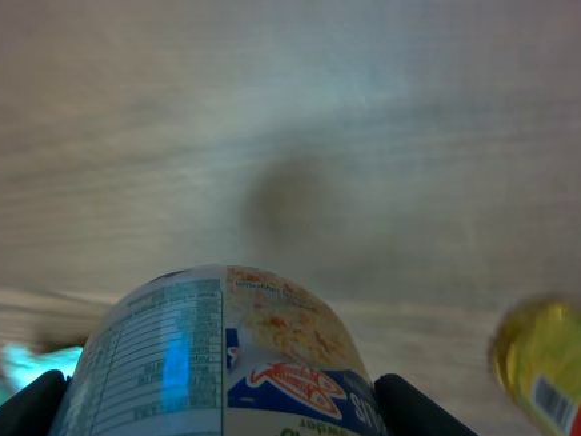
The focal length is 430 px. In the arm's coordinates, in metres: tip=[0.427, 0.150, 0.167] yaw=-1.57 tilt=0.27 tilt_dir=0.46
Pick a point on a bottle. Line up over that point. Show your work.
Bottle: at (576, 367)
Spot straight below the gripper: (269, 244)
Error right in the picture ≈ 0.148 m
Error up in the picture ≈ -0.045 m
Picture right, in the arm's axes = (cos(yaw), sin(yaw)) = (cos(-1.57), sin(-1.57)) = (0.001, -1.000)
Picture up, in the arm's axes = (-sin(yaw), cos(yaw)) = (1.000, 0.001)
Move = error right × picture right + error up × picture up = 0.148 × (0.001, -1.000) + (-0.045) × (1.000, 0.001) = (-0.045, -0.148) m
New position = tip + move = (0.427, 0.150) + (-0.045, -0.148) = (0.382, 0.002) m
Length of the move = √((-0.045)² + (-0.148)²) = 0.155 m
Lined up to begin with (within 0.02 m)? 0.155 ≥ 0.02, so no
